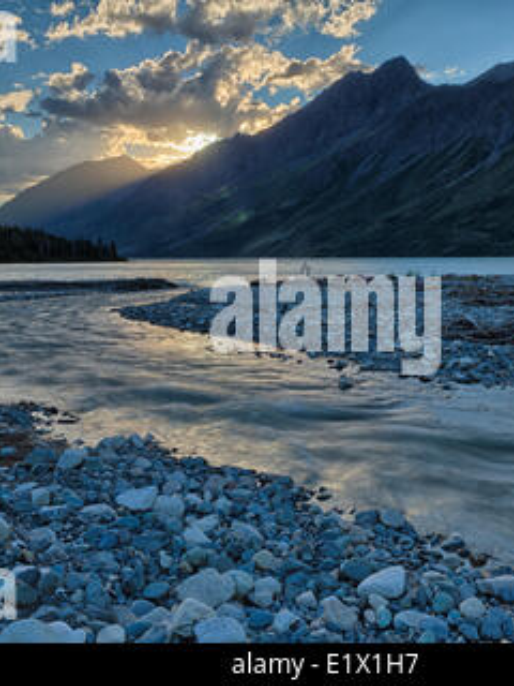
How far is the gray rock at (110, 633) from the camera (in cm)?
369.3
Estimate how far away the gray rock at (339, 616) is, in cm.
412.3
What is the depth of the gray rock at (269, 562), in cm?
491.0
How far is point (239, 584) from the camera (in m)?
4.453
